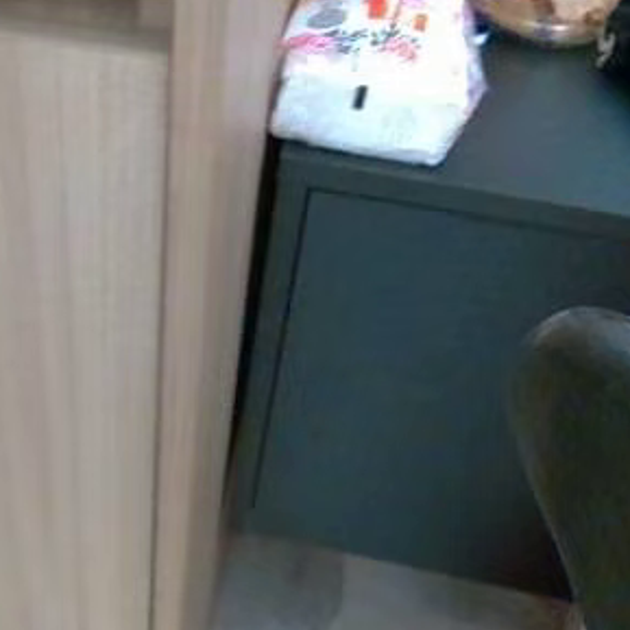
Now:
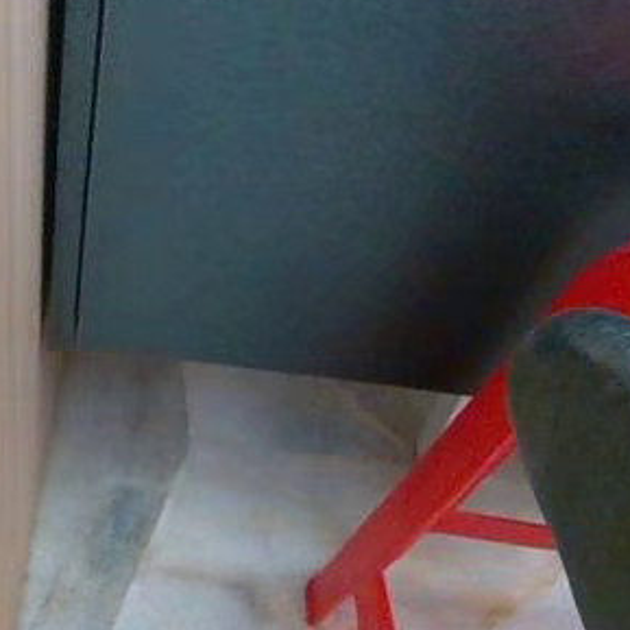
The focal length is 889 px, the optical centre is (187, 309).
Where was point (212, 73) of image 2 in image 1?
[374, 351]
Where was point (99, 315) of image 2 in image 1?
[270, 511]
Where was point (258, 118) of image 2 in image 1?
[411, 385]
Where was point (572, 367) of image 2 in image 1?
on the gripper
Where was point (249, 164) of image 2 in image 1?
[403, 416]
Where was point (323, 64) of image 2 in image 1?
[468, 352]
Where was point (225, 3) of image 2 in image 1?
[387, 306]
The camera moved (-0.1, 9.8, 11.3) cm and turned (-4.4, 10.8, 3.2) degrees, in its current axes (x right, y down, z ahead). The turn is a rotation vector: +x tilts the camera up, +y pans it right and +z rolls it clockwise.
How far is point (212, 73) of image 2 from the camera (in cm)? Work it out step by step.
Same point in image 1: (374, 351)
Lens distortion: small
With the camera's turn undone = (374, 351) rotated by (4.4, -10.8, -3.2) degrees = (204, 277)
Shift in y = 277 - 73 = 204 px
Pixels from centre = 277 - 309 = -32 px
Depth = (focal length * move down - pixels from centre * move ahead) / shift = (889 * 9.8 - (-32) * 11.3) / 204 = (8712.2 - (-361.6)) / 204 = 9073.8 / 204 = 44.5 cm
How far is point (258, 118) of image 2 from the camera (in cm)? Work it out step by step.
Same point in image 1: (411, 385)
Lens distortion: small
With the camera's turn undone = (411, 385) rotated by (4.4, -10.8, -3.2) degrees = (240, 308)
Shift in y = 308 - 118 = 190 px
Pixels from centre = 308 - 309 = -1 px
Depth = (focal length * move down - pixels from centre * move ahead) / shift = (889 * 9.8 - (-1) * 11.3) / 190 = (8712.2 - (-11.3)) / 190 = 8723.5 / 190 = 45.9 cm
